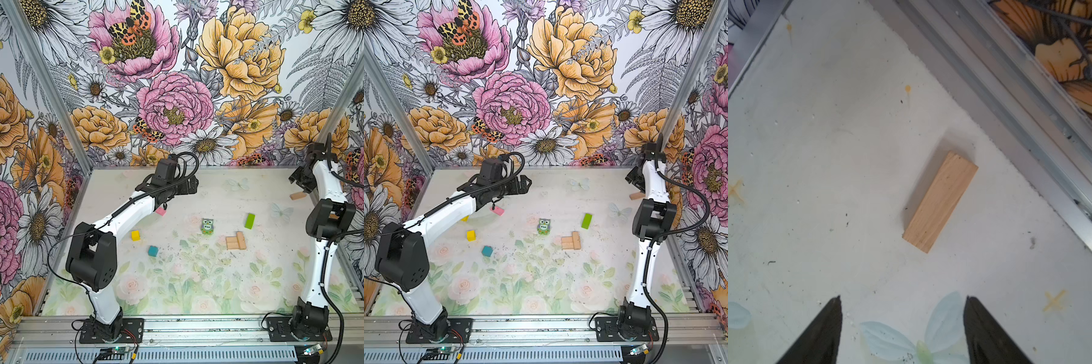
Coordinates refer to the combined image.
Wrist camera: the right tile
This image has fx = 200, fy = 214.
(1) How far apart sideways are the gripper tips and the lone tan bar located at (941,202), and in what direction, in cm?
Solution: 3.2 centimetres to the right.
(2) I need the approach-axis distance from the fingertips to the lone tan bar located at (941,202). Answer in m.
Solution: 0.078 metres.
